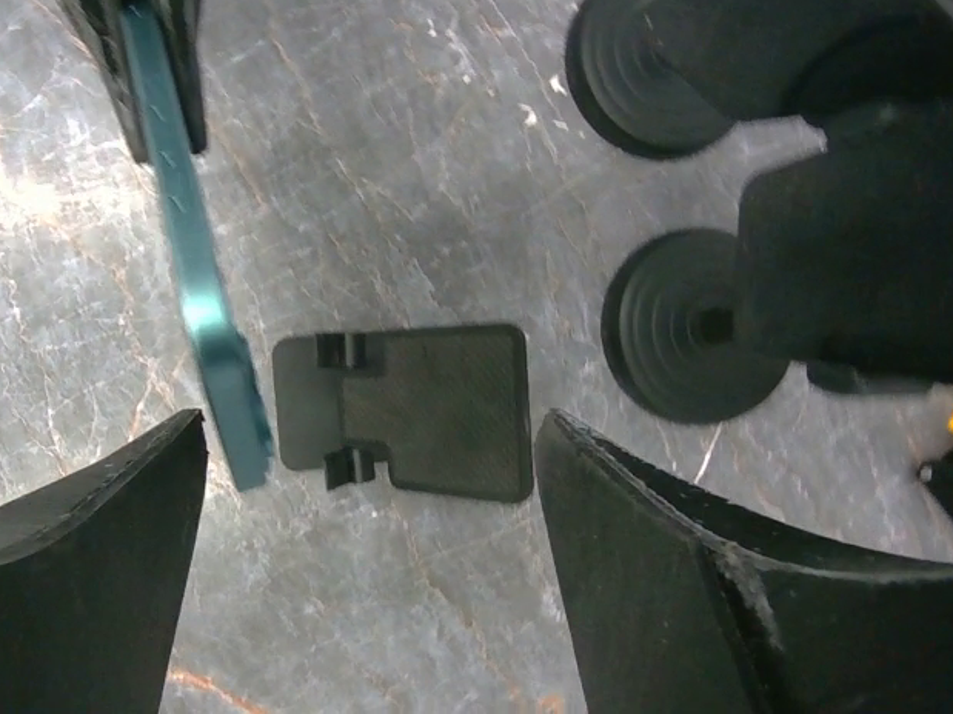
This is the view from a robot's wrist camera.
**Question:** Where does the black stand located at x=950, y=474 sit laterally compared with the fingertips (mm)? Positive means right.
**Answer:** +324

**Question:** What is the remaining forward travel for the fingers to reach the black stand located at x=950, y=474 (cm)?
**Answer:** 9.8

